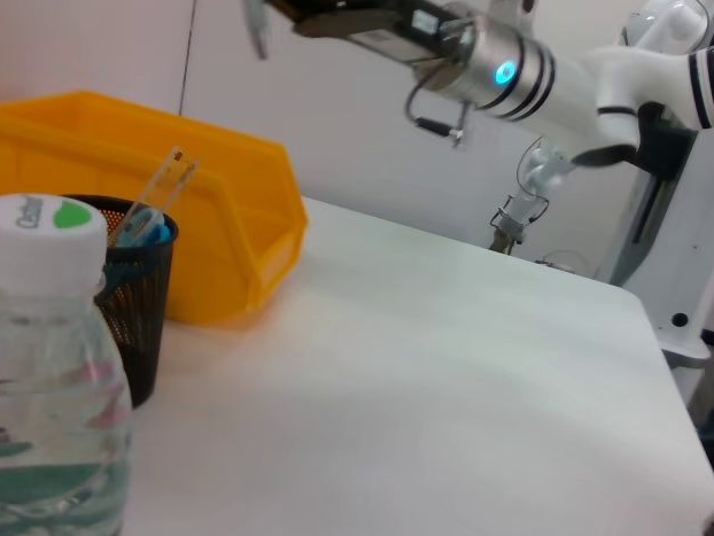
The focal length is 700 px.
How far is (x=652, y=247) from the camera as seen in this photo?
1973mm

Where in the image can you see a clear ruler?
(165, 186)

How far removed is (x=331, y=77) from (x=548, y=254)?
5.323ft

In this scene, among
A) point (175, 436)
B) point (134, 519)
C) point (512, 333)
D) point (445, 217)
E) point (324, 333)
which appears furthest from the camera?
point (445, 217)

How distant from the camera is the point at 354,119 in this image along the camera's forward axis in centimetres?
86.9

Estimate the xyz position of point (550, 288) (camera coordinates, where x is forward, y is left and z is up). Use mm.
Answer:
(767, -210, -23)

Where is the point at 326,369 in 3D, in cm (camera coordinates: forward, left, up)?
(50.1, 2.2, -7.3)

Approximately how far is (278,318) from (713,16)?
1756 mm

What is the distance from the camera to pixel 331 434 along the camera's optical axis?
0.431m

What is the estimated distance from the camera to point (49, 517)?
0.192m

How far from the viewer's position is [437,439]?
0.453m

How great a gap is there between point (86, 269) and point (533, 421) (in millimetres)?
388

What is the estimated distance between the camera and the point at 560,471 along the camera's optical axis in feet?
1.480

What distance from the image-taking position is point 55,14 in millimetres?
608

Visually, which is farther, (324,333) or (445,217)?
(445,217)

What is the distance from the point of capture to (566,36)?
2.285 metres

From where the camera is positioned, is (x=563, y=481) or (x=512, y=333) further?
(x=512, y=333)

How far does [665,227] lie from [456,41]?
169.6 cm
